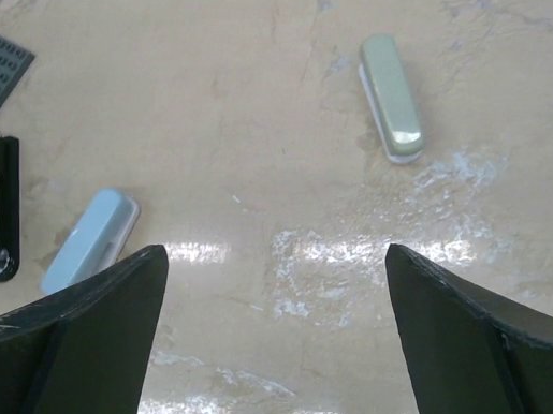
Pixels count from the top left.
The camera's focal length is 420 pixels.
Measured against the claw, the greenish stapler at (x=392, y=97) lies right.
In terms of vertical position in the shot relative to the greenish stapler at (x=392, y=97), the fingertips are further down.
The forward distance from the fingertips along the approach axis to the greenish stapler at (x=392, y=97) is 19.9 cm.
